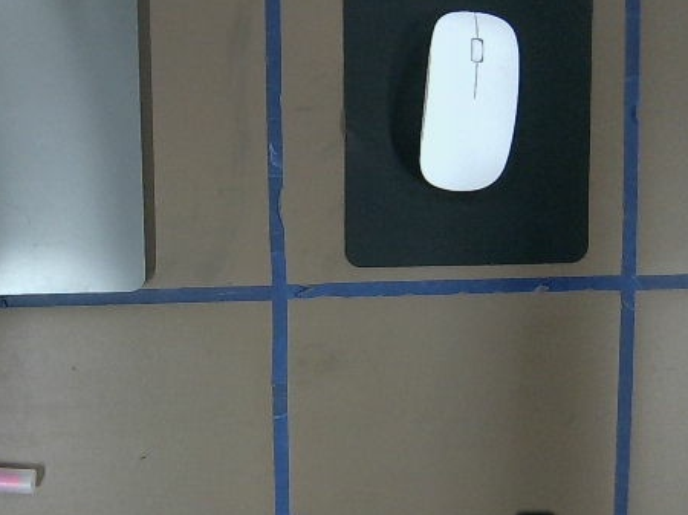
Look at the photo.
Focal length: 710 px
1. Give me the width of the mouse, please. Report lengths in centimetres. Number only.
5.8
2. Could you estimate how far the mouse is from the camera? Report lengths in centimetres. Number only.
44.3
3. Report the longest visible dimension of the mouse. Report lengths in centimetres. Number only.
11.2
